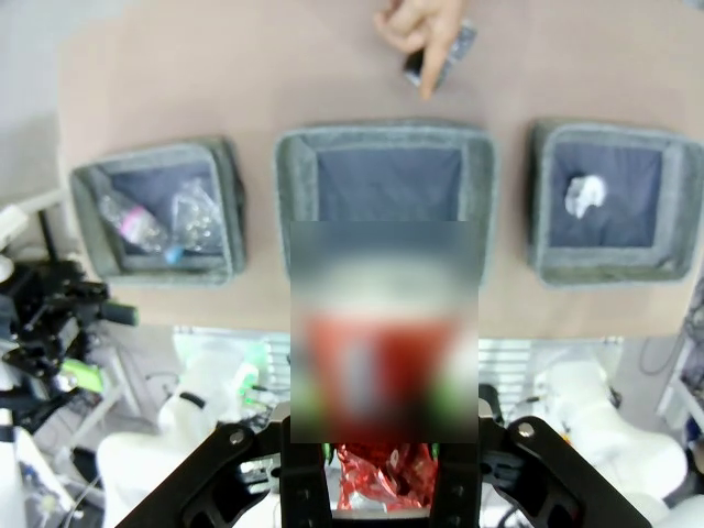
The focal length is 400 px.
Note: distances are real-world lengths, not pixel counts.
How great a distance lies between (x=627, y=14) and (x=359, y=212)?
53.5 centimetres

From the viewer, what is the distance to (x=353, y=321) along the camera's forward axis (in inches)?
4.11

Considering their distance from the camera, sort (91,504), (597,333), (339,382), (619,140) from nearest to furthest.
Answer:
(339,382) < (619,140) < (597,333) < (91,504)

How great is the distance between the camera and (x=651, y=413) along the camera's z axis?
1675 mm

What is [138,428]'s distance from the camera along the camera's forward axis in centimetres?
218.8

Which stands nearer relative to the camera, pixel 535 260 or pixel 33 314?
pixel 33 314

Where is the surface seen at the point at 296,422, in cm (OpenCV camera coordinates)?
(-1.4, 4.1, 10.5)

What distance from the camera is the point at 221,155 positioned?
540mm

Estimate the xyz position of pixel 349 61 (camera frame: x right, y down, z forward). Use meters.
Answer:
(0.000, -0.295, 0.513)

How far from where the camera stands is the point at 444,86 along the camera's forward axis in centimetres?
50.9

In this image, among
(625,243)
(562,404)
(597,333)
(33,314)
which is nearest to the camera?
(33,314)

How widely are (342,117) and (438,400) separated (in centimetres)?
51.2

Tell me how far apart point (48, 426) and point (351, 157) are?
2870 mm

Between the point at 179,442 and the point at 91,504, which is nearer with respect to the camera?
the point at 179,442

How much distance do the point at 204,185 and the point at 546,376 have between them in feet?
2.56

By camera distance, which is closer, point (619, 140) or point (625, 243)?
point (619, 140)

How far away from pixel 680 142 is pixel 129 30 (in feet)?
2.97

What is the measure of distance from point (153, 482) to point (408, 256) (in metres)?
0.66

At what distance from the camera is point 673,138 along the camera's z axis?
1.396 ft

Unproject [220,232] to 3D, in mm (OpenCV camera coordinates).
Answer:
(-205, -64, 623)

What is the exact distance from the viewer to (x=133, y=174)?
615 mm

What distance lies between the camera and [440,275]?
106 mm

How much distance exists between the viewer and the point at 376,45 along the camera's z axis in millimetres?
499
